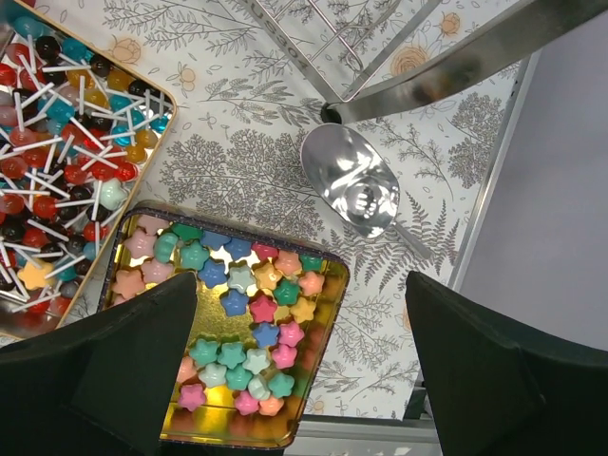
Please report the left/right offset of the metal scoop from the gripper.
right: 3.1 cm
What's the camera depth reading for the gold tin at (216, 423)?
33.4 cm
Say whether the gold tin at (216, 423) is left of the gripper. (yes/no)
yes
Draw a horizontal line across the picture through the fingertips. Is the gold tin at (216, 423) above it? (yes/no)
no
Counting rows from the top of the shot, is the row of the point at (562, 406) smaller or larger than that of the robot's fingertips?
larger
